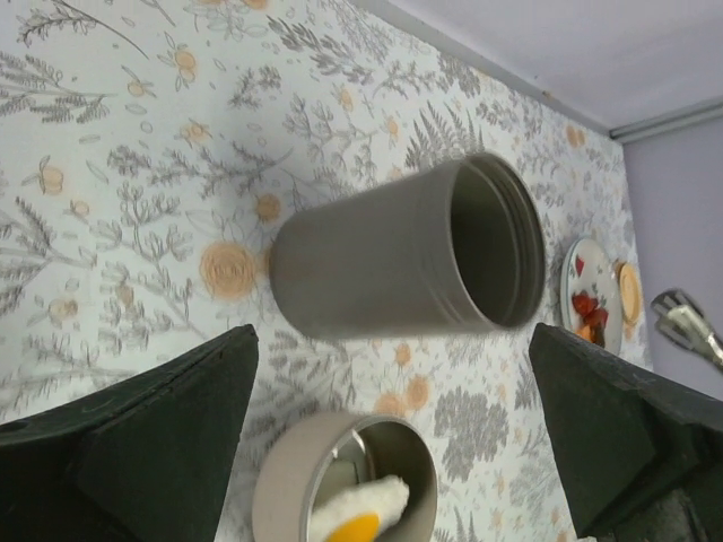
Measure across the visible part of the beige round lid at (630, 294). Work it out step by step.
Physical span ≈ 11.0 cm
Endpoints: (626, 263), (635, 323)
Apparent span = √((635 - 626)² + (323 - 263)²) = 61 px
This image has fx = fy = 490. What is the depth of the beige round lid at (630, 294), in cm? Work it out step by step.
Depth = focal length · physical span / apparent span = 490 · 11.0 / 61 = 88.4 cm
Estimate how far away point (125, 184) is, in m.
0.276
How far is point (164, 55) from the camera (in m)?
0.302
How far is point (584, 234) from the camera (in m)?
0.766
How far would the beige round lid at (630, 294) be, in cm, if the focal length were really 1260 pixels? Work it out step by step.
Depth = focal length · physical span / apparent span = 1260 · 11.0 / 61 = 227.2 cm
